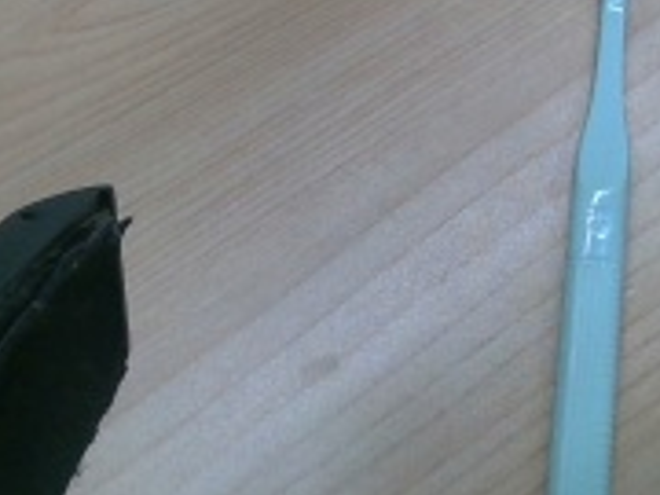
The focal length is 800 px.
**Question:** From this vantage point, how far off is the toothbrush located at (595, 273)?
**Answer:** Approximately 0.177 m

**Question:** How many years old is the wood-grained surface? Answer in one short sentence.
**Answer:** I can't tell its age from a photo.

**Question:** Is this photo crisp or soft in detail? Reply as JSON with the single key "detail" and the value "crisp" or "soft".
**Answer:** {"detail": "soft"}

**Question:** What's the camera's distance to the surface at (45, 353)?
**Answer:** Approximately 0.079 m

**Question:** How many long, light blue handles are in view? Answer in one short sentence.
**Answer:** There is one long, light blue handle in view.

**Question:** Roughly how far is the surface at (526, 148) from the toothbrush located at (595, 273) in the actual scene?
**Answer:** Approximately 0.035 m

